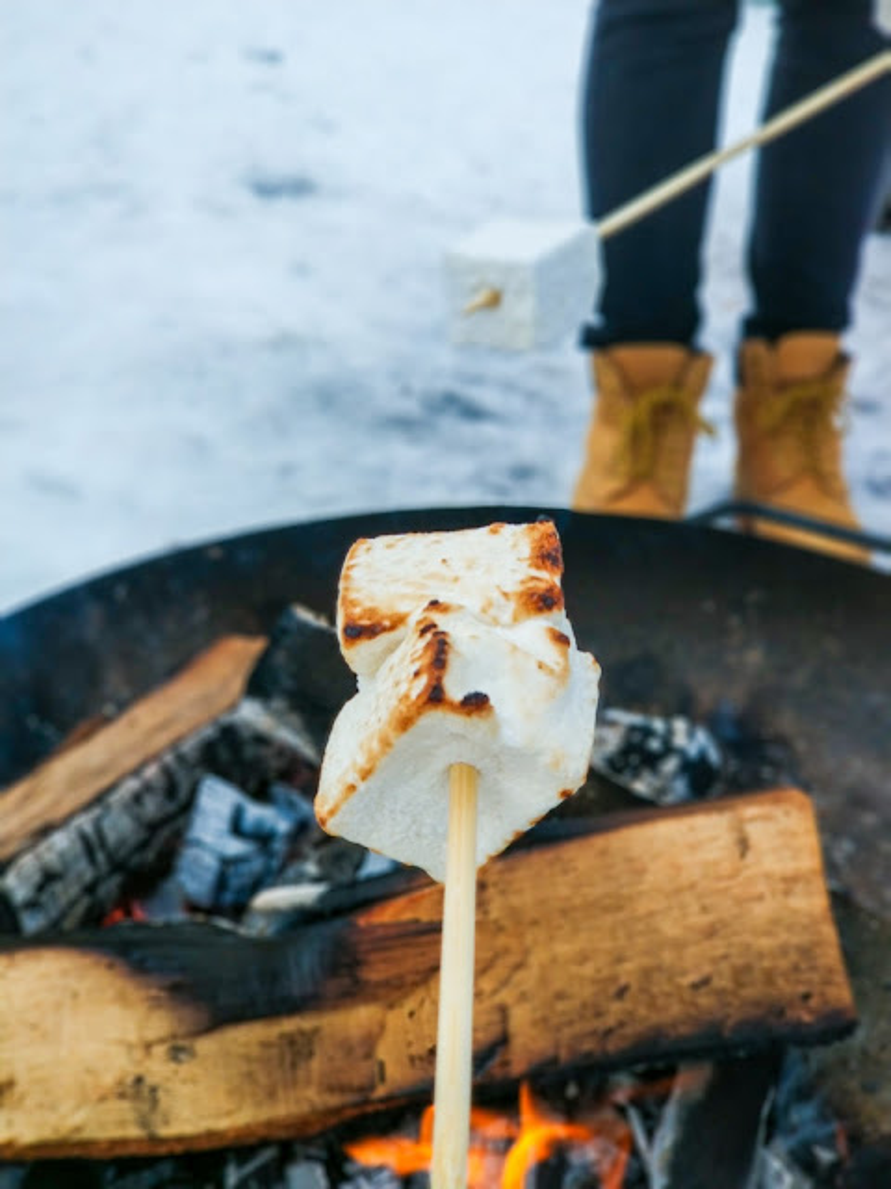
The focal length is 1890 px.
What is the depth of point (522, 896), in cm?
97.5
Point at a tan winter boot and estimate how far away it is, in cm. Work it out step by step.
Location: (795, 435)
Edge pixels: (784, 337), (808, 547)
Size in the image = √((808 - 784)² + (547 - 337)²) = 211 px
True size ≈ 17.9 cm
Depth = focal length × true size / size in the image = 1890 × 17.9 / 211 = 160.3 cm
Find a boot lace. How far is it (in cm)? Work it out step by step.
Location: (810, 428)
Edge pixels: (789, 385), (838, 493)
Size in the image = √((838 - 789)² + (493 - 385)²) = 119 px
True size ≈ 9.9 cm
Depth = focal length × true size / size in the image = 1890 × 9.9 / 119 = 157.2 cm
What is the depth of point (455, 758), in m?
0.763
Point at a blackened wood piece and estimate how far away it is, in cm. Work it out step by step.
Location: (305, 669)
Edge pixels: (286, 610), (323, 744)
Size in the image = √((323 - 286)² + (744 - 610)²) = 139 px
True size ≈ 8.1 cm
Depth = focal length × true size / size in the image = 1890 × 8.1 / 139 = 110.1 cm
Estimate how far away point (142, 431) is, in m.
1.897
